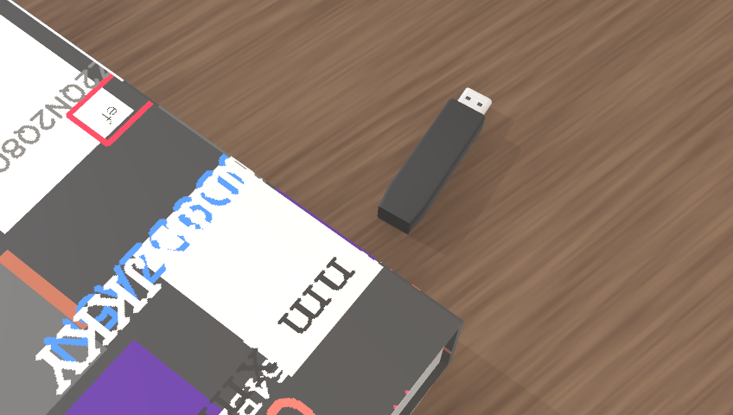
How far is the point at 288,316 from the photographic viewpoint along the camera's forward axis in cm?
22.9

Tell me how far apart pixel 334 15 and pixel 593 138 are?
82mm

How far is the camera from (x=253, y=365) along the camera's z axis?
0.224 meters

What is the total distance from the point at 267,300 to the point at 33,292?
0.170ft

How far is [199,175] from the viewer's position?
0.245 m

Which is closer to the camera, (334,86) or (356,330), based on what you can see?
(356,330)

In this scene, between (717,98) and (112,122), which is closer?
(112,122)

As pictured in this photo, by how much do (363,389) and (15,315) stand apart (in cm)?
7.8

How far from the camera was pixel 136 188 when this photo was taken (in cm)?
24.3

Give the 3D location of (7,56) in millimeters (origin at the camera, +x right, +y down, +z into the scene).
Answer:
(-89, -37, 258)

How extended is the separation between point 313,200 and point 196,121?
4.0 centimetres

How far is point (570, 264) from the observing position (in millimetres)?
267

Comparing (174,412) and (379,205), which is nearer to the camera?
(174,412)

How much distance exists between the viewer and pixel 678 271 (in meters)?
0.267

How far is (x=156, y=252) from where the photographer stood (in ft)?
0.772

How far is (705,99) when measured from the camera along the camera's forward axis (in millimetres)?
292

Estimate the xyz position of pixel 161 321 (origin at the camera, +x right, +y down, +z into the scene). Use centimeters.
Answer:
(-4.5, 2.5, 22.8)
